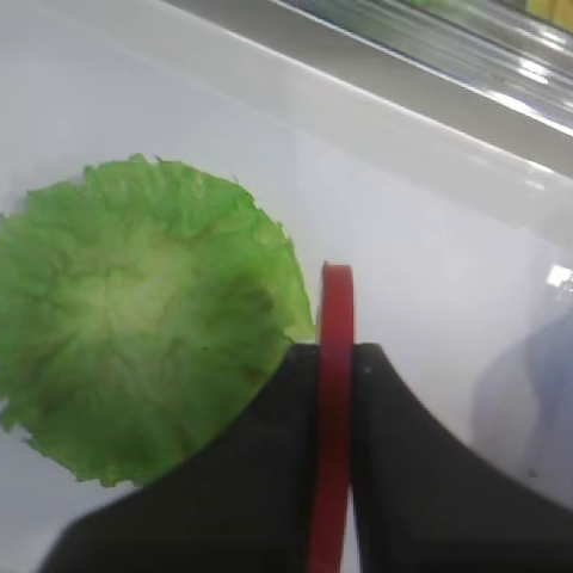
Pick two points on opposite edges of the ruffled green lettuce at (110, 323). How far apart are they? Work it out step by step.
Physical span ≈ 12.7 cm
Endpoints: (5, 429), (245, 190)
Span in pixels = √((245 - 5)² + (429 - 190)²) = 339 px
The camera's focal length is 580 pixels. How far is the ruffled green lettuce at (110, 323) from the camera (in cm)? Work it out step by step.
Depth = focal length × physical span / span in pixels = 580 × 12.7 / 339 = 21.7 cm
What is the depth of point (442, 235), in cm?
24.9
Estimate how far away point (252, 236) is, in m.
0.21
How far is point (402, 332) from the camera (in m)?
0.25
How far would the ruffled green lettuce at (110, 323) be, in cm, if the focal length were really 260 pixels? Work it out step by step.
Depth = focal length × physical span / span in pixels = 260 × 12.7 / 339 = 9.7 cm
